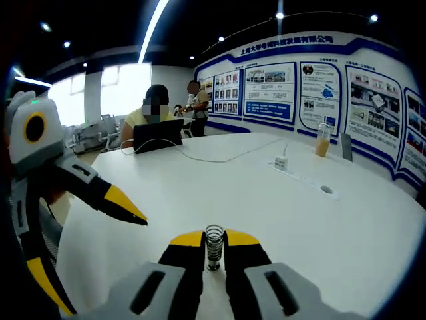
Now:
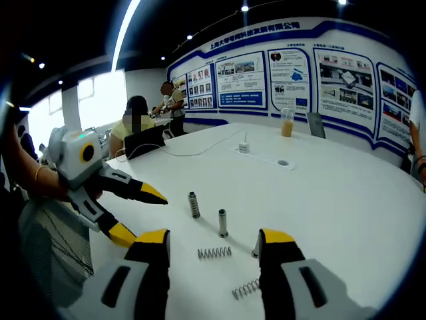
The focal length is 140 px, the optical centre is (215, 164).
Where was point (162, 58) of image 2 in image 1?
[191, 57]
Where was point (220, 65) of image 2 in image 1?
[250, 72]
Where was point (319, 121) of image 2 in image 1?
[349, 144]
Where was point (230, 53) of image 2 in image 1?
[261, 61]
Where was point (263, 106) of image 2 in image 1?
[290, 120]
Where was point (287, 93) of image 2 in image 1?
[316, 110]
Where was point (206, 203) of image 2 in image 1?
hidden
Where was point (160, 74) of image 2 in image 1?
[187, 73]
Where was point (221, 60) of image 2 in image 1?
[251, 66]
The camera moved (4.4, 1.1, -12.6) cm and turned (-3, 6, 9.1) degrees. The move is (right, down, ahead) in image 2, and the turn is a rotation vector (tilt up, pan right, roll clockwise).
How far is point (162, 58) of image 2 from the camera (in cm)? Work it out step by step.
In image 1: (191, 57)
Lens distortion: too large to triangulate
Depth by eye: about 316.3 cm
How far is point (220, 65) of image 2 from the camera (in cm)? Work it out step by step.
In image 1: (250, 72)
Lens distortion: too large to triangulate
Depth by eye: about 240.4 cm
